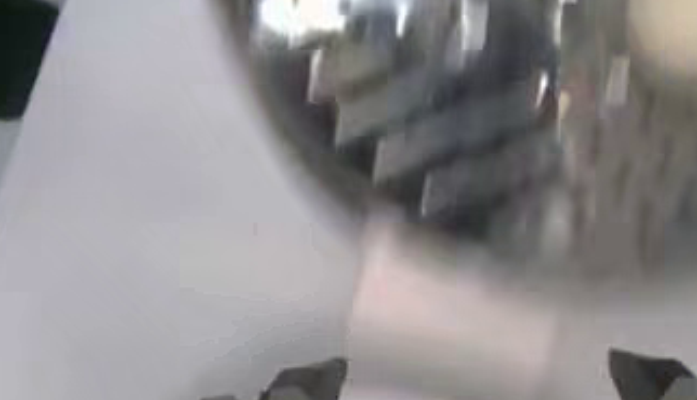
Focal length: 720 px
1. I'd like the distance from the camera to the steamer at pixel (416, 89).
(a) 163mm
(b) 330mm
b
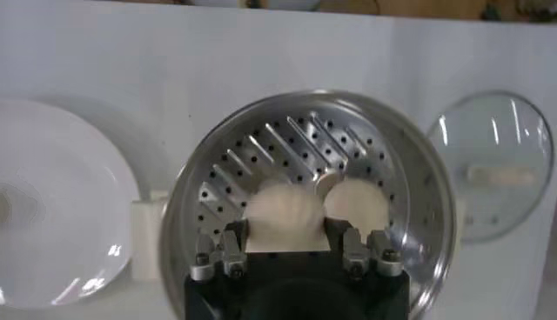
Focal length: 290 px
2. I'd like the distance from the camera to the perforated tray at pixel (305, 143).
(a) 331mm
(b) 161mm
a
